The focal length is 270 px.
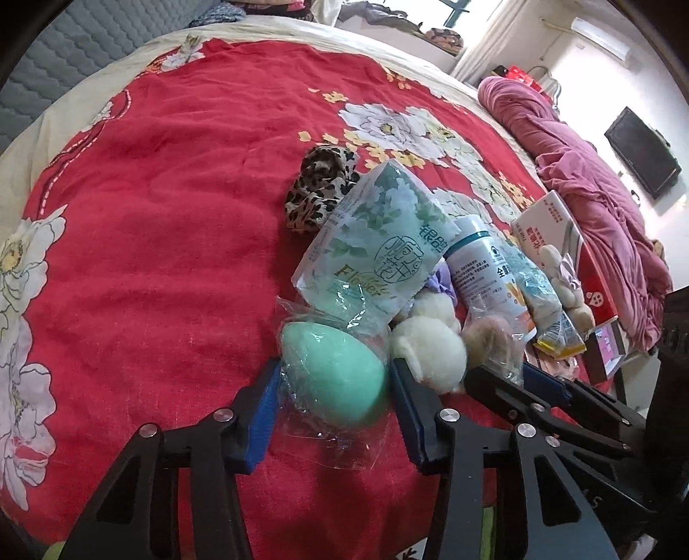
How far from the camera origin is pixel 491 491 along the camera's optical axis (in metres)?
0.12

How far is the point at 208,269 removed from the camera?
0.430ft

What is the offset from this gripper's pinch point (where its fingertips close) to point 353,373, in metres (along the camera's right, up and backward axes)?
(0.006, 0.004, 0.030)

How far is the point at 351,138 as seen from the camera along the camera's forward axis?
25.4 cm

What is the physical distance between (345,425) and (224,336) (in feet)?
0.23

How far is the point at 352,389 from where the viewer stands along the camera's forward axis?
0.323 feet

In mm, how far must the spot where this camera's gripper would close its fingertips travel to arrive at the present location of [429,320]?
52

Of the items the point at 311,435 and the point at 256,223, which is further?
the point at 256,223

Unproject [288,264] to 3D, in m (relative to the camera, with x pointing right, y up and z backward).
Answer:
(-0.029, 0.017, -0.149)

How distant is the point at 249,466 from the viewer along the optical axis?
62 mm

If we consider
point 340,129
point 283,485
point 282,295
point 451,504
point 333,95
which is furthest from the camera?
point 333,95

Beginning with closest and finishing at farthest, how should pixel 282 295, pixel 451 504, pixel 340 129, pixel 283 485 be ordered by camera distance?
pixel 451 504 → pixel 283 485 → pixel 282 295 → pixel 340 129

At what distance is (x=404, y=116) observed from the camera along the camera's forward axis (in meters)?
0.34

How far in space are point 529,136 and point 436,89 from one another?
41.2cm

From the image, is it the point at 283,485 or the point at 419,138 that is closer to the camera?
the point at 283,485

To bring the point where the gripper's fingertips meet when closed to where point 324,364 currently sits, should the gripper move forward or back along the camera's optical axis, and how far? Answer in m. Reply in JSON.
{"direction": "back", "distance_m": 0.029}

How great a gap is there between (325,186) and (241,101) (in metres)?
0.21

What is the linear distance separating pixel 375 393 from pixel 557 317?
0.19m

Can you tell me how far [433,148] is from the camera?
1.075ft

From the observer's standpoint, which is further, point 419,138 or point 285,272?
point 419,138

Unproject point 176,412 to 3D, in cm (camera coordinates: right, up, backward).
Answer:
(-7.2, -5.2, -9.4)

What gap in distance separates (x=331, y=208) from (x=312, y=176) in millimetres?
32

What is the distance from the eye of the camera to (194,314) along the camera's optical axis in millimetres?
118

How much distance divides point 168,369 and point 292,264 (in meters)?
0.09

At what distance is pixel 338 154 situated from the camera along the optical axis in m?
0.14

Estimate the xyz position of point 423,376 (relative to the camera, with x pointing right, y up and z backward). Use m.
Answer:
(0.039, -0.038, -0.117)

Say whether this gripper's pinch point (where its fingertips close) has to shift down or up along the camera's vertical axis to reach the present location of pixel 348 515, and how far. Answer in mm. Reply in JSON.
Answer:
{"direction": "down", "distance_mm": 71}
